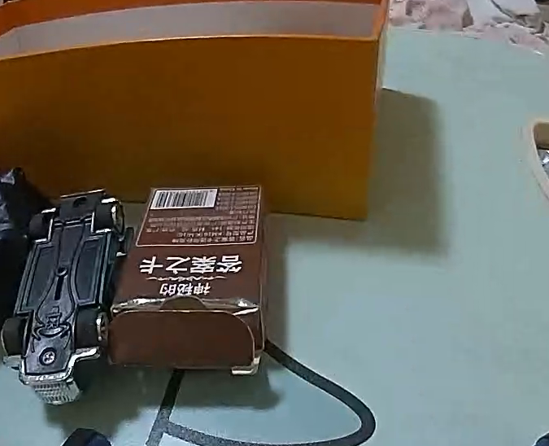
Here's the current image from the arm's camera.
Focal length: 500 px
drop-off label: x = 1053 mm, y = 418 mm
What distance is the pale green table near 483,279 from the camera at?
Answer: 15 centimeters
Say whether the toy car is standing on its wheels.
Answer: No, the toy car is upside down.
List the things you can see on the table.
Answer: Orange box, small brown carton, upturned toy car, dark object at the left edge, part of a pale rounded object at the right edge
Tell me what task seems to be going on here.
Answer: Small items seem to be getting sorted or packed, perhaps into the open orange box.
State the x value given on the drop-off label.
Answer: The x value on the drop-off label is 1053 mm.
